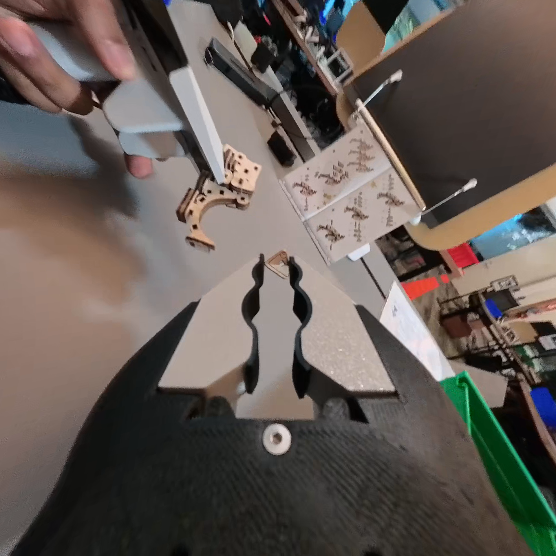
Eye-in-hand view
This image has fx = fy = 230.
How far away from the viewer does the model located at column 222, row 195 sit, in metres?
0.171
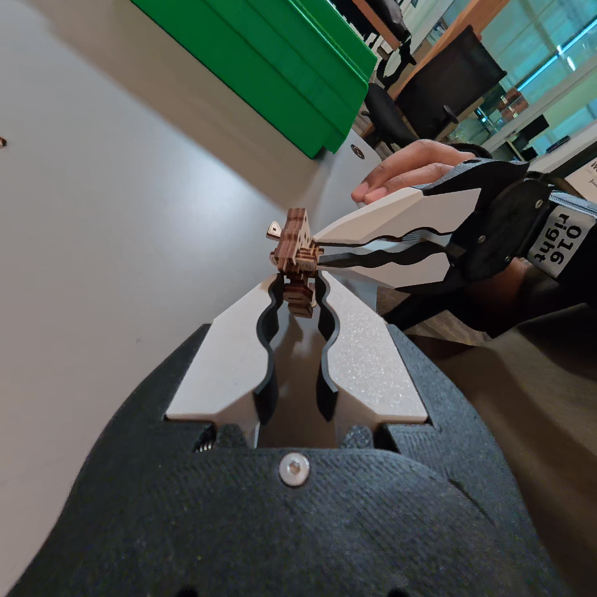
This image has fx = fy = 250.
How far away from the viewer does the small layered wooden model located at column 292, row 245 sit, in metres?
0.122
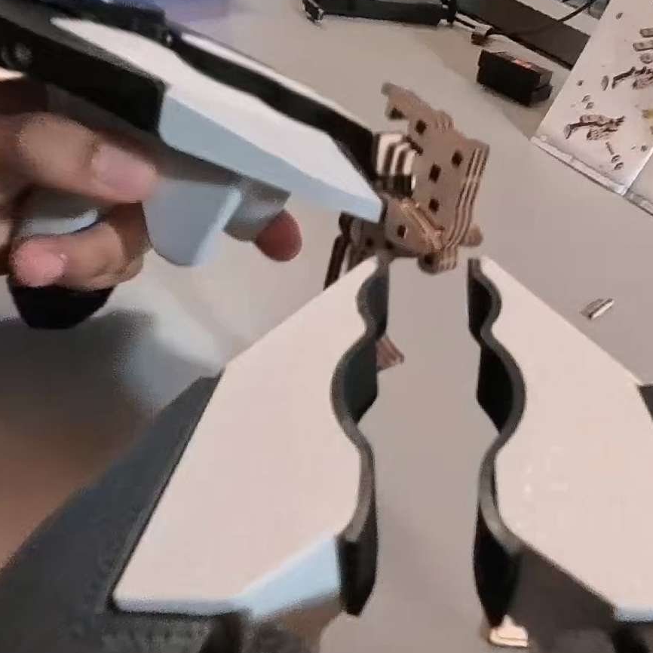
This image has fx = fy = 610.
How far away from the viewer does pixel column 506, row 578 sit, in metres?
0.071
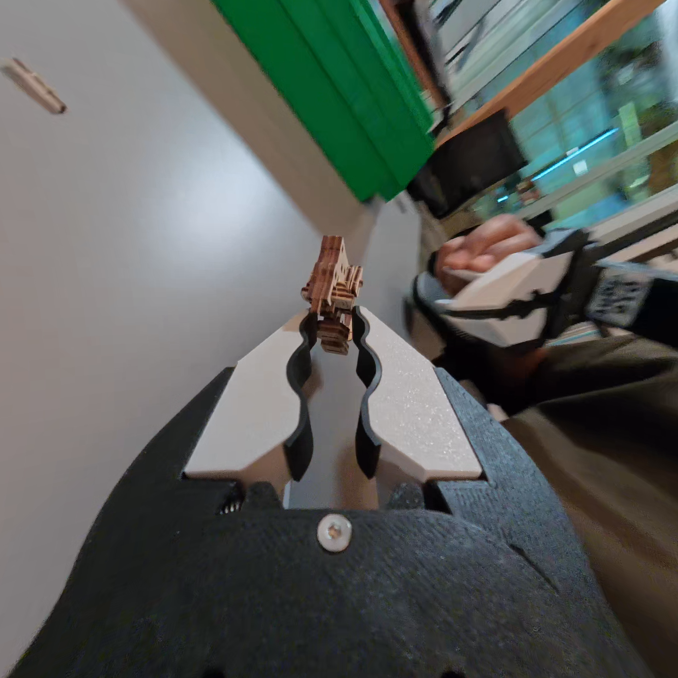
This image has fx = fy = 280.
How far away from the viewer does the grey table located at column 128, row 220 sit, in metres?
0.138
